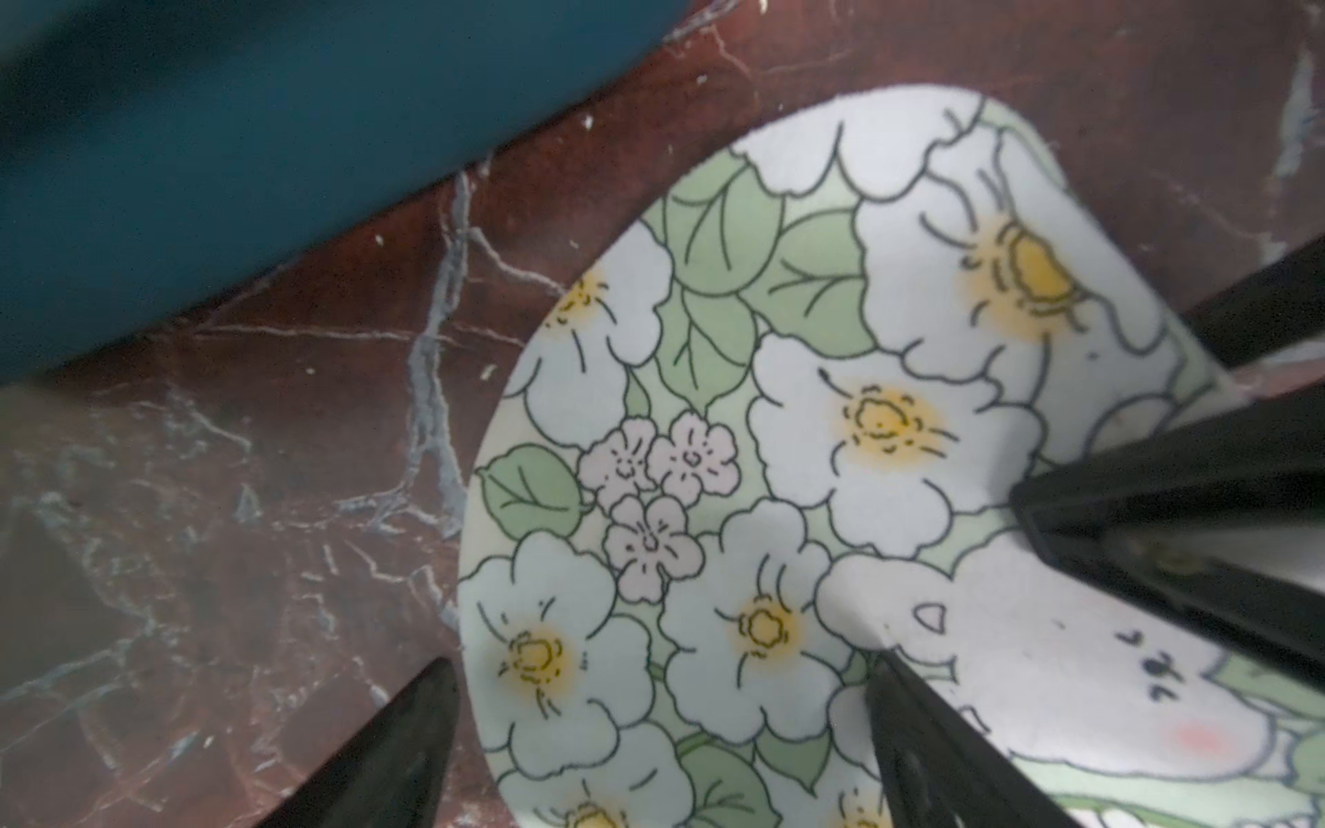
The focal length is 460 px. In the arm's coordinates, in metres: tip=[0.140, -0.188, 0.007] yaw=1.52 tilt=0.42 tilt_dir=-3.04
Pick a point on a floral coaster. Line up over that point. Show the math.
Floral coaster: pixel (718, 466)
Spot straight below the gripper: (662, 666)
Offset right in the image ≈ 0.011 m
Offset up in the image ≈ 0.040 m
Image right, in the arm's axes = (cos(yaw), sin(yaw)) = (cos(1.52), sin(1.52)) = (0.051, 0.999)
Image up, in the arm's axes = (-sin(yaw), cos(yaw)) = (-0.999, 0.051)
Move = offset right × image right + offset up × image up = 0.011 × (0.051, 0.999) + 0.040 × (-0.999, 0.051) = (-0.039, 0.013) m
New position = tip + move = (0.140, -0.188) + (-0.039, 0.013) = (0.101, -0.175) m
Distance to move = √((-0.039)² + 0.013²) = 0.041 m
Lined up already (within 0.02 m)? 0.041 ≥ 0.02, so no
